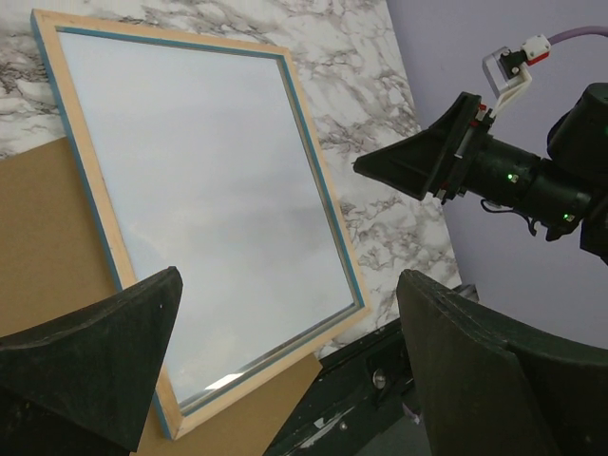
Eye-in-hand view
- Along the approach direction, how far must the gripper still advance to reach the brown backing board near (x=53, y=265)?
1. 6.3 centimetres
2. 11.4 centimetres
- 2
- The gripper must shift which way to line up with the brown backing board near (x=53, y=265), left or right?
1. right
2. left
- 2
